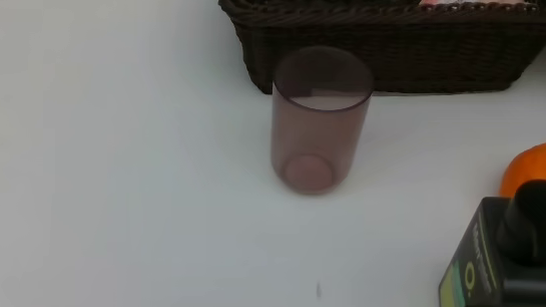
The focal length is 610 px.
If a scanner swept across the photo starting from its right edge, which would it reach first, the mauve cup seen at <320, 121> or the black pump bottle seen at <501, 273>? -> the black pump bottle
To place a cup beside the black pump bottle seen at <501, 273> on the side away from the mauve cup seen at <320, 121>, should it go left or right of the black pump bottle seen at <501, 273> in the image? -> right
